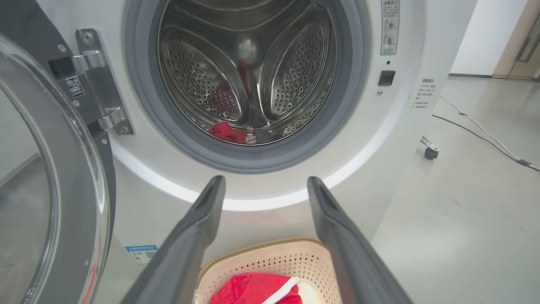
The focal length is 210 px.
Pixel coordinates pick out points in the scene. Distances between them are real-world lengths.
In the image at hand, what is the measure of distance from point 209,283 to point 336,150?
1.084ft

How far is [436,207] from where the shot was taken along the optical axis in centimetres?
68.7

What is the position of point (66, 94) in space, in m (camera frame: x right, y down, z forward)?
(-0.199, -0.056, 0.193)

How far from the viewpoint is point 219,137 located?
0.384 meters

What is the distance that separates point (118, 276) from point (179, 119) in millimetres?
441

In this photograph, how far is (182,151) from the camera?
321mm

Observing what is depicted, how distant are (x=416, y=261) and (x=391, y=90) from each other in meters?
0.478

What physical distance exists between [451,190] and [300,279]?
71.3cm

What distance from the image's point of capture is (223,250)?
431 mm

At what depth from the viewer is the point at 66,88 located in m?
0.192

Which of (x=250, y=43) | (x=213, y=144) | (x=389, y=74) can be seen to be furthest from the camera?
(x=250, y=43)

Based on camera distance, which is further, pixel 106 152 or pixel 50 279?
pixel 106 152

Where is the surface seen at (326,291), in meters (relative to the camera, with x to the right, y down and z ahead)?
(0.116, 0.286, 0.412)

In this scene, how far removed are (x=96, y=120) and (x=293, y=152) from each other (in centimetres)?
26.7

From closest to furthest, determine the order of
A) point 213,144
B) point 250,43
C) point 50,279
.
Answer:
point 50,279 → point 213,144 → point 250,43

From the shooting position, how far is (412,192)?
74.4 cm

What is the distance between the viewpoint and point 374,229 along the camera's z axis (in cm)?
46.4

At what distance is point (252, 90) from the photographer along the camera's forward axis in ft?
1.987

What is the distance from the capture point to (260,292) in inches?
15.01

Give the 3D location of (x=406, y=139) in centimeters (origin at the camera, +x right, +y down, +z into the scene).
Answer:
(22.4, -1.8, 33.3)

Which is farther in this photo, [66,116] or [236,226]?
[236,226]

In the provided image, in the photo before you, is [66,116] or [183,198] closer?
[66,116]

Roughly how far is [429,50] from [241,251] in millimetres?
440
